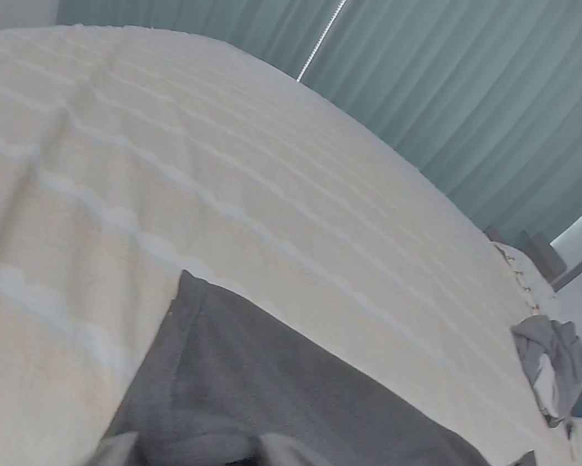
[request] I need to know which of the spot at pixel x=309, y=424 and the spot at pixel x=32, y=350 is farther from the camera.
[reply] The spot at pixel x=309, y=424.
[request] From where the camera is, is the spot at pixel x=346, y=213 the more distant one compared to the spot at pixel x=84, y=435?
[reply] Yes.
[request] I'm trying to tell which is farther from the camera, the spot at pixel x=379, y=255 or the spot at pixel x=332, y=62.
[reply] The spot at pixel x=332, y=62.
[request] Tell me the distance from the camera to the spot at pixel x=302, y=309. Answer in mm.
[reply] About 204 mm.
